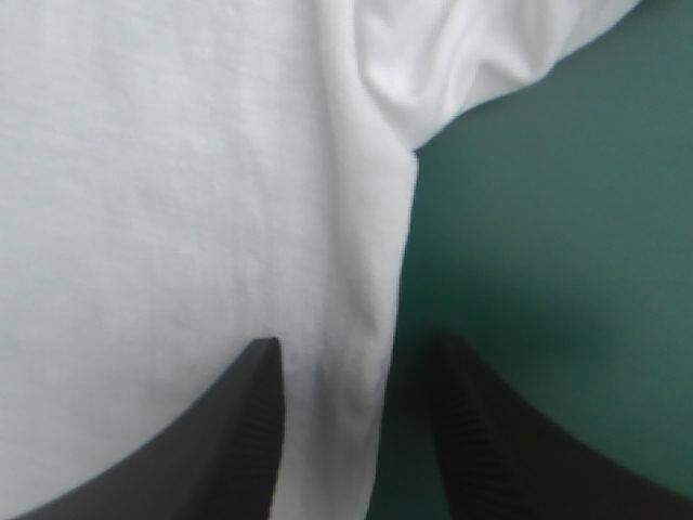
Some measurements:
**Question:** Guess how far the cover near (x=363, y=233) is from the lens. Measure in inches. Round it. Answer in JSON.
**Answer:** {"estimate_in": 5}

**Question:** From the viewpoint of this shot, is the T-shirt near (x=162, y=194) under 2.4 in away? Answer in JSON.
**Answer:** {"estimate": false}

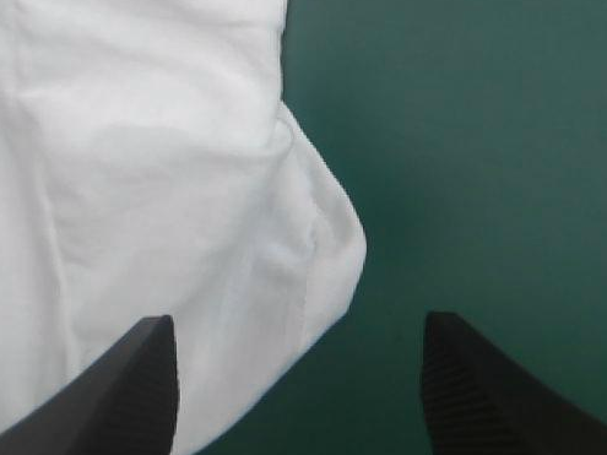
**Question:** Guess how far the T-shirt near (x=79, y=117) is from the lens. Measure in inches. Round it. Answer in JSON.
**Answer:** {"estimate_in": 7}

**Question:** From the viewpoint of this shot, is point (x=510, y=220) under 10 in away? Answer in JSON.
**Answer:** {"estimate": true}

